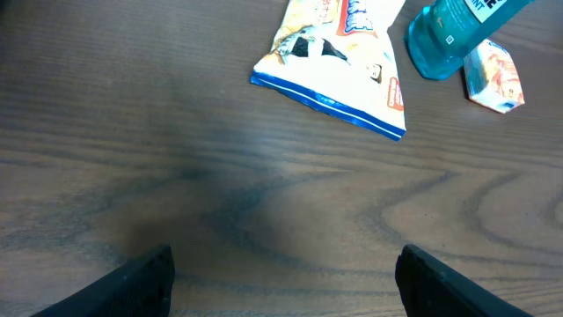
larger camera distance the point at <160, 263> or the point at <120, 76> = the point at <120, 76>
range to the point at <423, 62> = 29.3 centimeters
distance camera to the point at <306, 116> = 23.6 centimeters
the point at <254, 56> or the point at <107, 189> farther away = the point at <254, 56>
